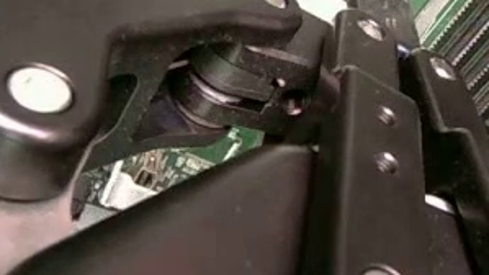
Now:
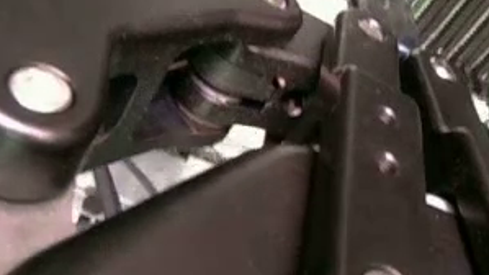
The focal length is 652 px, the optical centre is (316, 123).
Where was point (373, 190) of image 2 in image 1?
on the gripper
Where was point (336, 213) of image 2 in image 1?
on the gripper
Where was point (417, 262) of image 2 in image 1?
on the gripper
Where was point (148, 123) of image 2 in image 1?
on the gripper
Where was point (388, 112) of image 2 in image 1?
on the gripper
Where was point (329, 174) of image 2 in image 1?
on the gripper
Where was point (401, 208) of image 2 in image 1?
on the gripper
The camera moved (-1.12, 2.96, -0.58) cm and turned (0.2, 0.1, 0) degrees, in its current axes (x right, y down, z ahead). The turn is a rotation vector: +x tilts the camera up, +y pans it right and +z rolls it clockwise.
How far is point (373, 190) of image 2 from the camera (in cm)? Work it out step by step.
Same point in image 1: it moves with the camera, so can't triangulate
Depth: about 8.3 cm
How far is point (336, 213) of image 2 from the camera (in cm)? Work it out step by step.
Same point in image 1: it moves with the camera, so can't triangulate
Depth: about 7.6 cm
